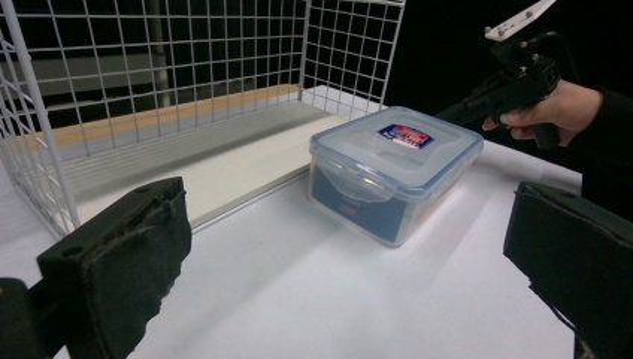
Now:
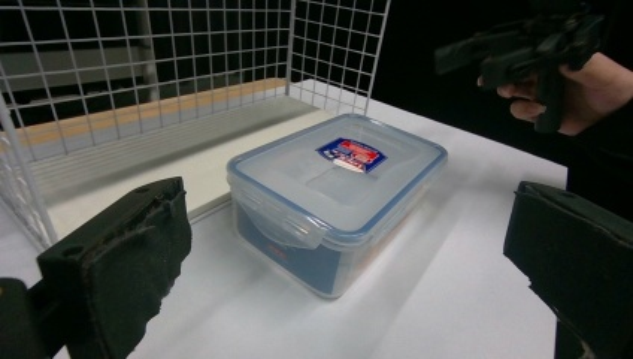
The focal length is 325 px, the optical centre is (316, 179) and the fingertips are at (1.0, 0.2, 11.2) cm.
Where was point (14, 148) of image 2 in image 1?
[49, 148]
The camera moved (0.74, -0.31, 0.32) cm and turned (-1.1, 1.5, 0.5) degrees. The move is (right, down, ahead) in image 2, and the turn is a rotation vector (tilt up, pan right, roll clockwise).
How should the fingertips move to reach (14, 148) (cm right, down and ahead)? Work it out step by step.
Match in image 1: (49, 148)
Lens distortion: small
Corrected for the turn = (49, 148) rotated by (1.1, -1.5, -0.5) degrees = (34, 143)
Shift in x = 34 − 14 = 20 px
Pixels from centre = 34 − 316 = -282 px
Depth = (focal length × move right − pixels from centre × move ahead) ÷ shift = (325 × 0.74 − (-282) × 0.32) ÷ 20 = (240.5 − (-90.24)) ÷ 20 = 330.74 ÷ 20 = 16.5 cm
Right of the camera ≈ -15.5 cm
Down from the camera ≈ -1.6 cm
From the fingertips = (right, down, depth) − fingertips = (-15.5, -1.6, 16.5) − (1.0, 0.2, 11.2) = (-16.5, -1.8, 5.3) cm
Between the fingers? no
